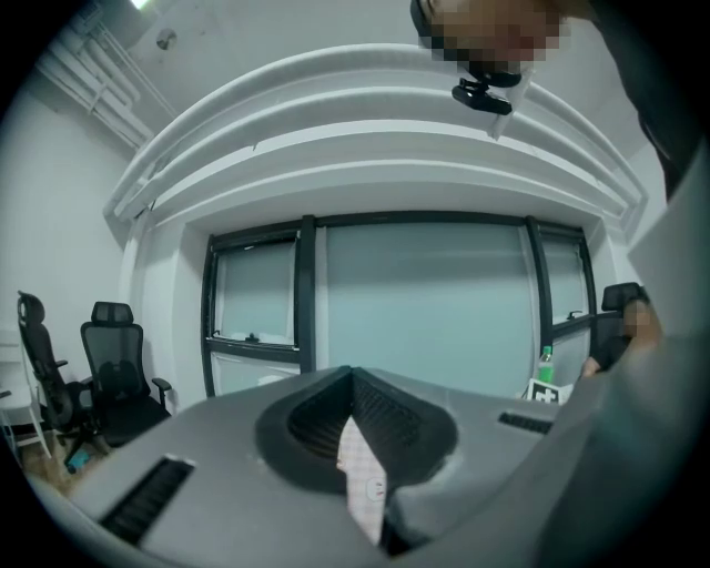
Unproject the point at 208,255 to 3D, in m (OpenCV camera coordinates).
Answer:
(-1.198, -0.232, 1.103)

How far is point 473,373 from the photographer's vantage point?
0.883 metres

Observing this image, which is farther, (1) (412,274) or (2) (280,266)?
(2) (280,266)

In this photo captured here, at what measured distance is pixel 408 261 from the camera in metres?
1.040

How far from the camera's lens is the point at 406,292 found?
1.012 meters

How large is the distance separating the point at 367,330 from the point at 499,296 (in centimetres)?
93.8

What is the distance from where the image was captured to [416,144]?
710mm

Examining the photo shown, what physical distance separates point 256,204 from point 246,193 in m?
0.111

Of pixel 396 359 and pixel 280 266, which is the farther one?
pixel 280 266

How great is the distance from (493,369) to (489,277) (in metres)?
0.632

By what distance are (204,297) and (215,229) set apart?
549 mm

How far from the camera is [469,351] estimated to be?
2.984 ft

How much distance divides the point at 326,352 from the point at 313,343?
11.0 centimetres

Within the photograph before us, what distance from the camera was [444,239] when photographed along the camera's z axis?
1.037 metres

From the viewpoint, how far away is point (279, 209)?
0.935 metres

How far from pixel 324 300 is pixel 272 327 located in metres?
0.427

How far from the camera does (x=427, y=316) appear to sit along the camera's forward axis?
0.976 m

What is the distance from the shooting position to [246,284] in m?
1.135

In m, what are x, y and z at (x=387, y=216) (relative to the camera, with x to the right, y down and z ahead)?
(0.216, -0.439, 1.036)

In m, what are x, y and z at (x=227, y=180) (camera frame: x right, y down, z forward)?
(-0.826, -0.679, 0.834)

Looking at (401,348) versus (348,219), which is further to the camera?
(348,219)
